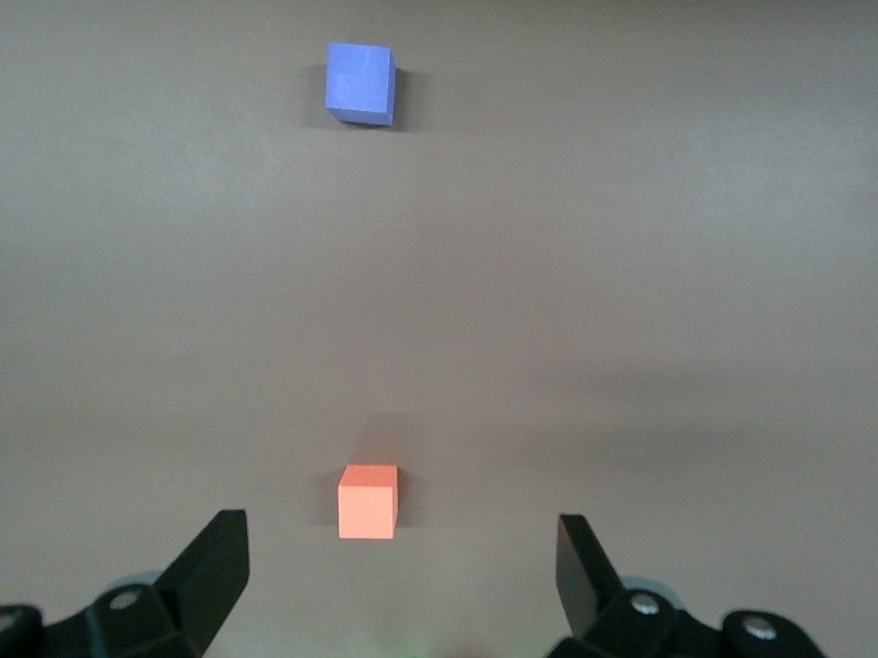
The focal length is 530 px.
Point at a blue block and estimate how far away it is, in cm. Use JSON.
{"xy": [361, 71], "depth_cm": 49.7}
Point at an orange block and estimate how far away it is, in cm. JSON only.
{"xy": [366, 487], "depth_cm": 58.7}
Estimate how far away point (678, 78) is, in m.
0.56
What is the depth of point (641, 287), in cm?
60.1
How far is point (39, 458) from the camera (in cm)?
63.4
